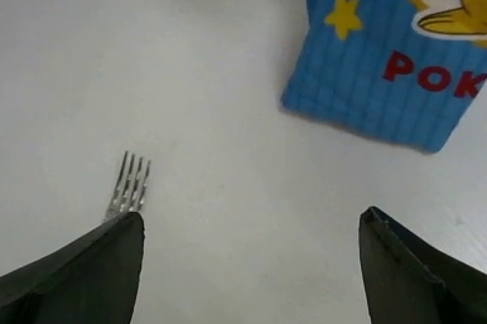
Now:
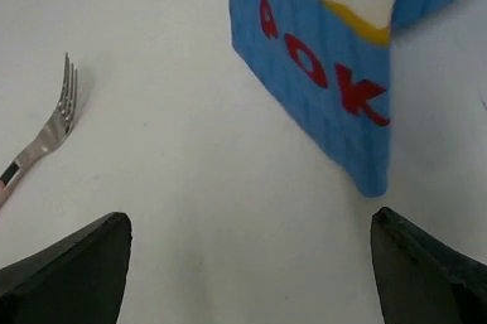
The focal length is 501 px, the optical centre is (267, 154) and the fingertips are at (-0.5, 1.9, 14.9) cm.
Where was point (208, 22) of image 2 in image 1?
[243, 103]
